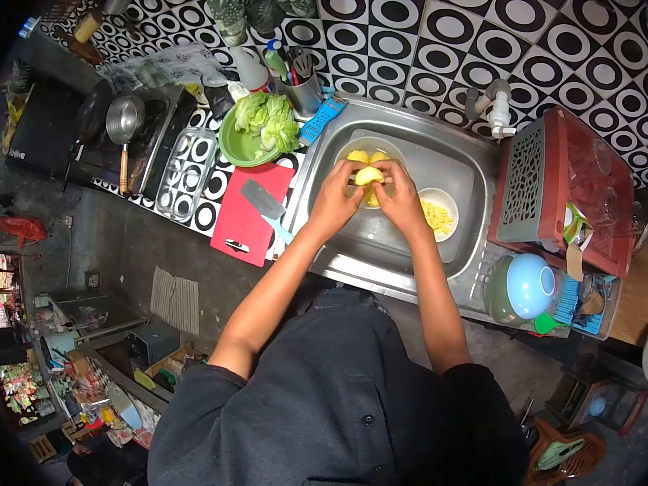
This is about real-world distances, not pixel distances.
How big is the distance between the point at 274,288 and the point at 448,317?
0.298 metres

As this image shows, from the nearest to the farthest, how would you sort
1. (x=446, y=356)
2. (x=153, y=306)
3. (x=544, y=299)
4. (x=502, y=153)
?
(x=446, y=356) < (x=544, y=299) < (x=502, y=153) < (x=153, y=306)

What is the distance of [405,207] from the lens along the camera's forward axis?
392 millimetres

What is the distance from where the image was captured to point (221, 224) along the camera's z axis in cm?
68.2

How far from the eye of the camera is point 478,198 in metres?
0.602

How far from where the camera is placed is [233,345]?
1.092 feet

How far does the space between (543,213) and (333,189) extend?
1.321 feet

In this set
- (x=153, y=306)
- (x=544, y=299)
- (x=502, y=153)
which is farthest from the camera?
(x=153, y=306)

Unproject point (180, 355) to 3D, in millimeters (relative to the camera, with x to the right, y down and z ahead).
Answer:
(-996, 764, 1372)

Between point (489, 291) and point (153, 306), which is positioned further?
point (153, 306)

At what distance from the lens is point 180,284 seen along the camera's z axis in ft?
5.211

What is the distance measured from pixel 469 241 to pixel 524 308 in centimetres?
25.8

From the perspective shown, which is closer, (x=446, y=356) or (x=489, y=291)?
(x=446, y=356)

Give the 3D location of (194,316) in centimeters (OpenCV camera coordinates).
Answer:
(-94.5, 53.1, 157.1)

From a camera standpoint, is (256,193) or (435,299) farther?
(256,193)

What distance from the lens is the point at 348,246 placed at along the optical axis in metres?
0.711

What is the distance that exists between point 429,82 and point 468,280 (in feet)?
1.701

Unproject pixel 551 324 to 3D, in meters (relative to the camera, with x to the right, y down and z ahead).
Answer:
(0.723, 0.278, 0.518)

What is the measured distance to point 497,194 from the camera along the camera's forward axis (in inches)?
21.33

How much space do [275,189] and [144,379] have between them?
1267mm

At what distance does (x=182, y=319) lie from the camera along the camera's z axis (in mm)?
1563

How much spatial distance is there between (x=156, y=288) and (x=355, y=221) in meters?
1.780

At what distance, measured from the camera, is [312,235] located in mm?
403
